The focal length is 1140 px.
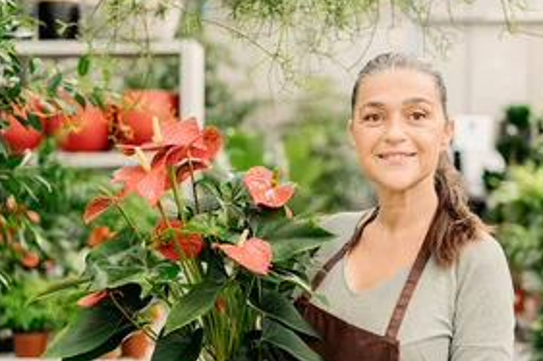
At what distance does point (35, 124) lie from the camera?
2480 millimetres

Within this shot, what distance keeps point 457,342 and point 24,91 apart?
1317 mm

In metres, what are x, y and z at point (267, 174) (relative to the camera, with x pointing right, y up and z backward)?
(0.00, 0.01, -1.56)

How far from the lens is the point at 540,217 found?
4977 mm

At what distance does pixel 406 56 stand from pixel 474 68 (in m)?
9.87

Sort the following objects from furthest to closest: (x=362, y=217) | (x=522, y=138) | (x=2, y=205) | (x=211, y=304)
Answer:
1. (x=522, y=138)
2. (x=2, y=205)
3. (x=362, y=217)
4. (x=211, y=304)

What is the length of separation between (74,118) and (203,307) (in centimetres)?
167

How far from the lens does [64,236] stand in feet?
14.5

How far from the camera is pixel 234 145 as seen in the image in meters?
7.10

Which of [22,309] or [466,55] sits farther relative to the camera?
[466,55]

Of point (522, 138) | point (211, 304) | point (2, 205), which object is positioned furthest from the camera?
point (522, 138)

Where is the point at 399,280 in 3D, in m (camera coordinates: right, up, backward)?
(0.18, -0.14, -1.61)

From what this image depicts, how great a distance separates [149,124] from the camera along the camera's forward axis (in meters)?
4.15

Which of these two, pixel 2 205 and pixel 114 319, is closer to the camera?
pixel 114 319

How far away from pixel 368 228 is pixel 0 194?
0.97 metres

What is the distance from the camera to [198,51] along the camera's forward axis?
4.50 metres

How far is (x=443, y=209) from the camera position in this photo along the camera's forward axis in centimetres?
165

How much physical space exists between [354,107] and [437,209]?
195 millimetres

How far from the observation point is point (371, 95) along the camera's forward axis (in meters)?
1.61

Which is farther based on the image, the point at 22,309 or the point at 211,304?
the point at 22,309

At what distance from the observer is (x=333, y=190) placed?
32.8 feet

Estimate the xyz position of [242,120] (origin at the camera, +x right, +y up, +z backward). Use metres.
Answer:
(-0.25, 0.53, -10.22)

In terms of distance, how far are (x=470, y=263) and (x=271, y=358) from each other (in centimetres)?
31
